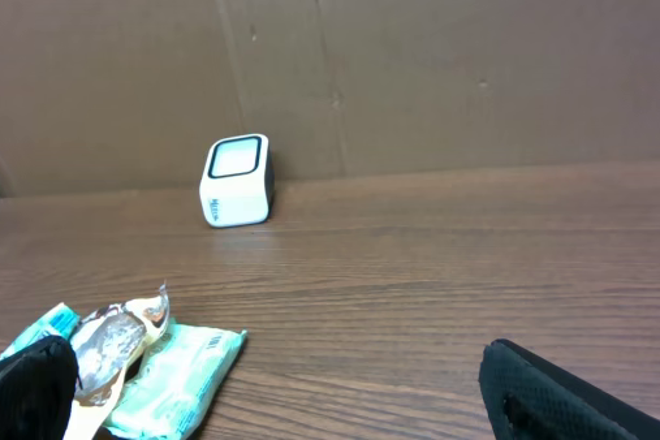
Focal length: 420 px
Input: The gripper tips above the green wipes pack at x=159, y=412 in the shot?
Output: Yes.
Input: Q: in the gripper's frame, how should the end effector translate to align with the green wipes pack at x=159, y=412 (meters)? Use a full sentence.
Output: The end effector points straight at the green wipes pack at x=159, y=412 after shifting 0.082 m to the left and 0.171 m down.
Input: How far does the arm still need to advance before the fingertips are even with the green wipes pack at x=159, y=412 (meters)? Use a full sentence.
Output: The approach depth from the fingertips to the green wipes pack at x=159, y=412 is about 0.125 m.
